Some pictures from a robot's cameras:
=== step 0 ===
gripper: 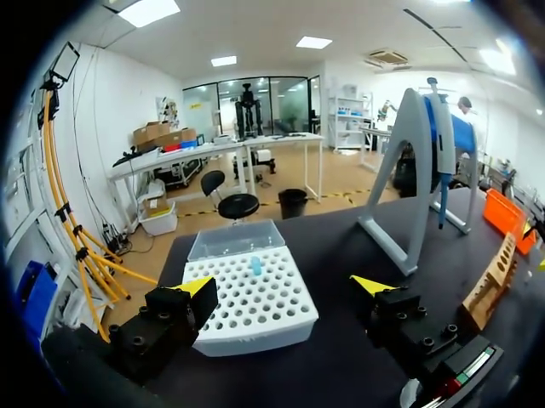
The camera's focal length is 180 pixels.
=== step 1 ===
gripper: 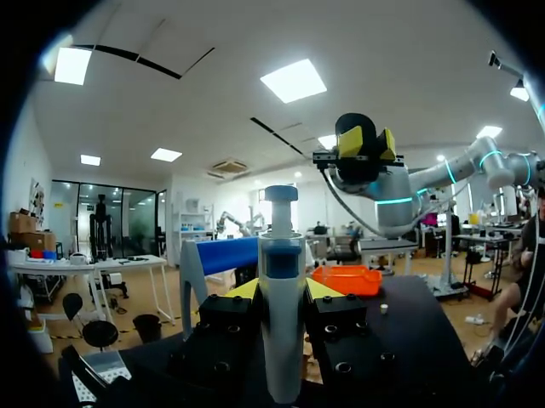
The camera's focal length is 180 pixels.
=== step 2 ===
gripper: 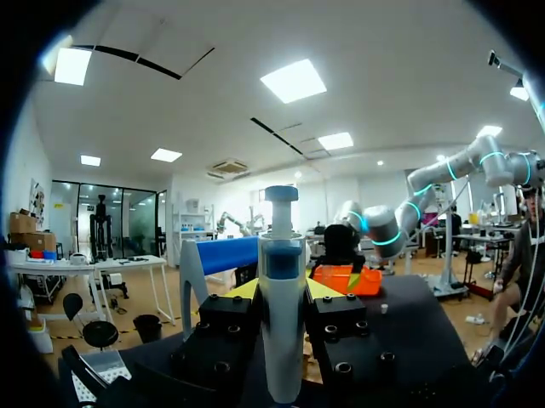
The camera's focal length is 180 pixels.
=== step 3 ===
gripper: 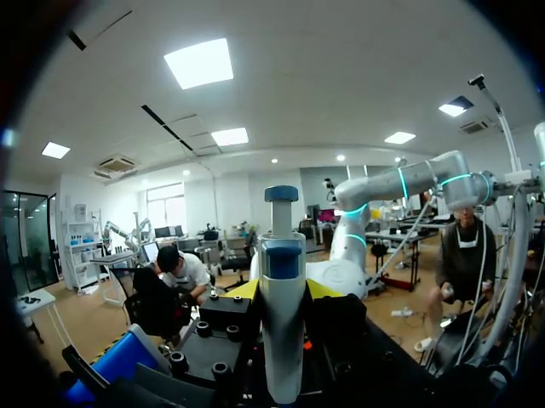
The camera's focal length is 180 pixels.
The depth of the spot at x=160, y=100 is 1.46 m.
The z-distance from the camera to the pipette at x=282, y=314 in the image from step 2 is 0.09 m.
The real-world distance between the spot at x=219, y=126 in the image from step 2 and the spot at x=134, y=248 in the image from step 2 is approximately 4.61 m.
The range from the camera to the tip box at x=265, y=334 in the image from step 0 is 0.13 m.
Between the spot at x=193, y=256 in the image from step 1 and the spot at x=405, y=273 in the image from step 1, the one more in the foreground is the spot at x=193, y=256 in the image from step 1.
